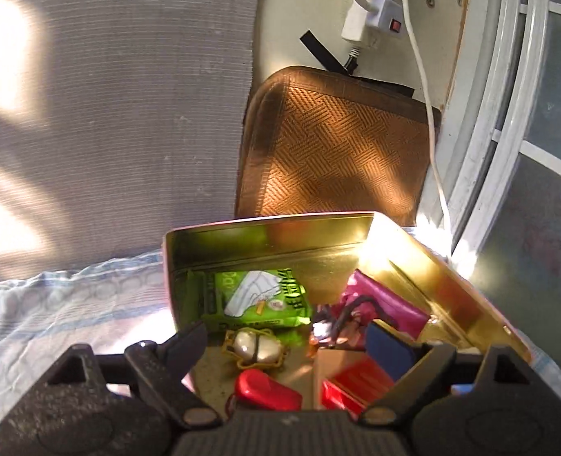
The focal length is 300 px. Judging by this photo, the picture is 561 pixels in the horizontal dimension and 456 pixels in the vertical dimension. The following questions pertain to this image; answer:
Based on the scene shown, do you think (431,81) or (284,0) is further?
(431,81)

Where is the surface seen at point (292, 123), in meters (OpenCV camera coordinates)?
(0.014, -0.123, 0.340)

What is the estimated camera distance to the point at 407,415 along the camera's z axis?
2.22 inches

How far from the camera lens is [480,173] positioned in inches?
18.36

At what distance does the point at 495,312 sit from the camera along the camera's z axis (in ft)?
0.86

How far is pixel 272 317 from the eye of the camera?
0.938 feet

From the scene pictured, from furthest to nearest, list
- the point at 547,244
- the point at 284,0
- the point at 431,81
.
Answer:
the point at 431,81, the point at 547,244, the point at 284,0

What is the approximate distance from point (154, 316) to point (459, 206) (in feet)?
1.79

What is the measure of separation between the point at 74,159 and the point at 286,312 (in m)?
0.28

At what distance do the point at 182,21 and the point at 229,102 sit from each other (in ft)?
0.35

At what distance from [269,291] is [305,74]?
24.8 centimetres

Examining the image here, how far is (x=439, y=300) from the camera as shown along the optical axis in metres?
0.34

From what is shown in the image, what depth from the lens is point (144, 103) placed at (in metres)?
0.27

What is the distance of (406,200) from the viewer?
52.4cm

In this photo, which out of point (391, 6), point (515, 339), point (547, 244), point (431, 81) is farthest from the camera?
point (431, 81)

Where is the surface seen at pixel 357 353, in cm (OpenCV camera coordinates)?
(7.0, 11.3, 25.2)

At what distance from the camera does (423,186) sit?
53.8 cm

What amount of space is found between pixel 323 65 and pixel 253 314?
11.95 inches

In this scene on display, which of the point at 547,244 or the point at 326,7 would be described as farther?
the point at 547,244

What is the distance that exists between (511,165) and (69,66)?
611 millimetres

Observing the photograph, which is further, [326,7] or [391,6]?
[326,7]

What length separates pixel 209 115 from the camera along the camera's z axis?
309 mm

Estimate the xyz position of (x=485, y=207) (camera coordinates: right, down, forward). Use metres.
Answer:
(0.358, -0.044, 0.445)
